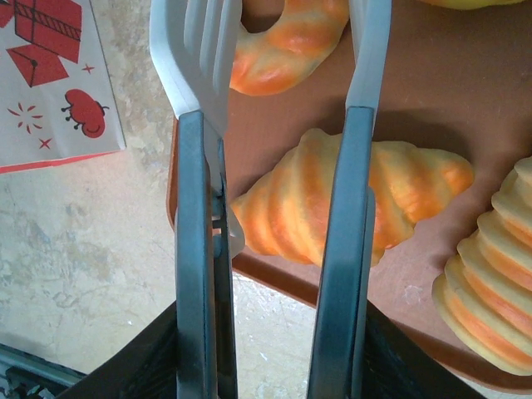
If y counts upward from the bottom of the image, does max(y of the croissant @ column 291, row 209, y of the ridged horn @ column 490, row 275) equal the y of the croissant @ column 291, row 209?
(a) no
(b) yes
(b)
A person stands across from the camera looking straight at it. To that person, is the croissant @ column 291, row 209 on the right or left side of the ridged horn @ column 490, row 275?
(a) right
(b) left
(a)
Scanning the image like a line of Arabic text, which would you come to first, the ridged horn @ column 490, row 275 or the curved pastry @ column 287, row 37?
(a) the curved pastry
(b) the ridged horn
(b)
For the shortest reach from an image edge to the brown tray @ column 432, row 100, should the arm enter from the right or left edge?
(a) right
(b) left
(a)
